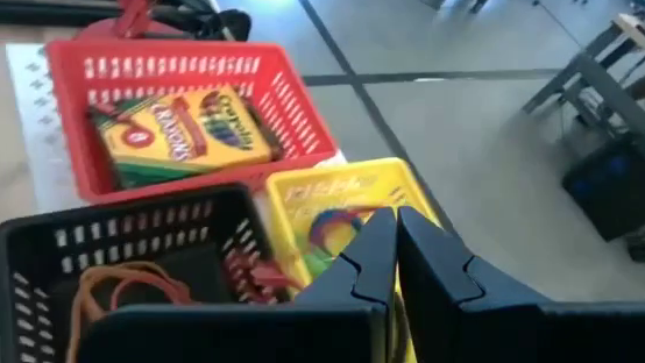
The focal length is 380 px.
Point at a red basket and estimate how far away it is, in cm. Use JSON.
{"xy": [106, 71], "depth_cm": 24.7}
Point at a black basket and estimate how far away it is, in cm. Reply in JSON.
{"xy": [181, 229], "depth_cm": 22.2}
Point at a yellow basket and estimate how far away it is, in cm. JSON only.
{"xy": [373, 183], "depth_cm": 29.3}
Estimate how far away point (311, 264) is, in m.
0.259
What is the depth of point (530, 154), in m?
2.555
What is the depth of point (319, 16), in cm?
236.9
